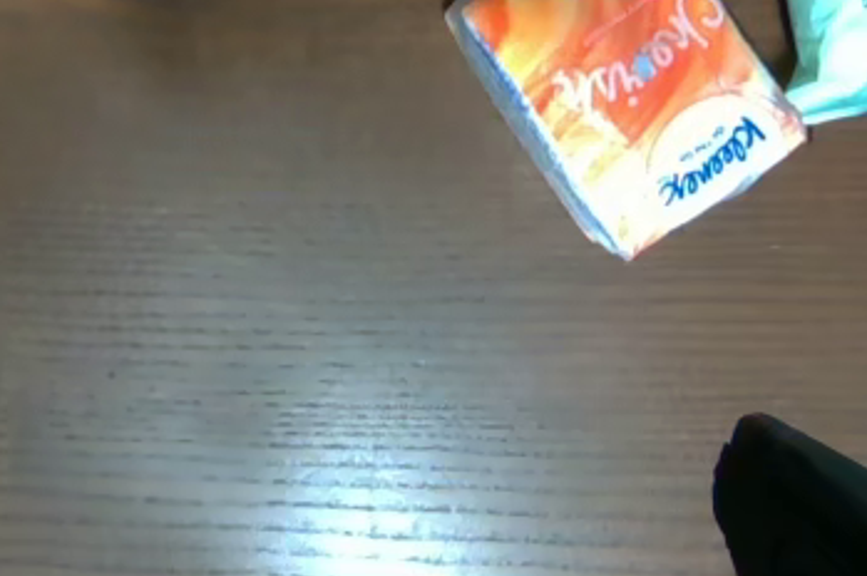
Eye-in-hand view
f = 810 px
<question>left or right to line up w/ the orange Kleenex pack?</question>
<answer>right</answer>
<question>How much approach distance remains between the fingertips and the orange Kleenex pack in inches? Leave out the unit.</question>
<answer>3.9</answer>
